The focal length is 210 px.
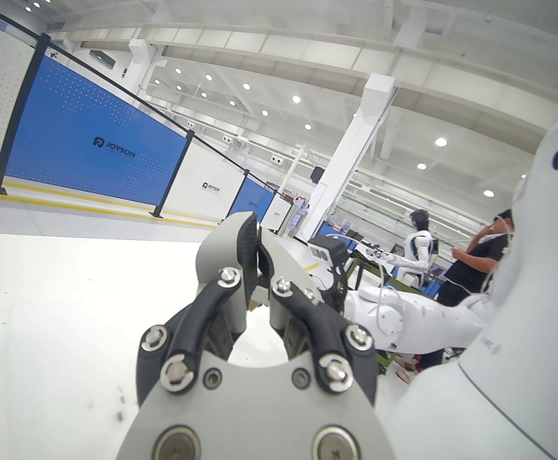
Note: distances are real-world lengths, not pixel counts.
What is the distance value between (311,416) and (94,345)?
0.322 metres

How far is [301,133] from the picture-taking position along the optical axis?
719.8cm

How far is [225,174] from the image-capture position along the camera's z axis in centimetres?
331.9

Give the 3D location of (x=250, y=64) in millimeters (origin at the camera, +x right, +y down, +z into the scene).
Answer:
(-401, -4814, 5784)

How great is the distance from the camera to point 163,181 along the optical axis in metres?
2.512

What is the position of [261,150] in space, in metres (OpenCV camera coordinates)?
(-0.098, -2.917, 7.424)

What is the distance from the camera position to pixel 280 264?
12.3 cm

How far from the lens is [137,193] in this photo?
2.333m

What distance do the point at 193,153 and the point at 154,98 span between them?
22.692ft

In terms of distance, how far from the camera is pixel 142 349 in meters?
0.082

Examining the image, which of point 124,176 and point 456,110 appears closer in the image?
point 124,176

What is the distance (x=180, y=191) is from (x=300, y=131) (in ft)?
19.109

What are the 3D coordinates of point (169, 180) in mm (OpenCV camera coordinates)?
(-1172, -651, 2566)

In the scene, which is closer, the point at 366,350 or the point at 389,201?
the point at 366,350

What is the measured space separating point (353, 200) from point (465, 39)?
454.7cm

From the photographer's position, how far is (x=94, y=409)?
199 mm

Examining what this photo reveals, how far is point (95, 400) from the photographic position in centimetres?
20.6

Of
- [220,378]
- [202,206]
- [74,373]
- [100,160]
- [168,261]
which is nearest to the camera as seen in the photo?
[220,378]

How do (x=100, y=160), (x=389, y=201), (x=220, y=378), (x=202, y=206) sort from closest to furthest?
(x=220, y=378) < (x=100, y=160) < (x=202, y=206) < (x=389, y=201)

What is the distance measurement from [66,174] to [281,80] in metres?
5.844

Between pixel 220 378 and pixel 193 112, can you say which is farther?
pixel 193 112

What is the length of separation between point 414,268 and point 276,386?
2829mm

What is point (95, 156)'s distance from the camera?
1847 mm
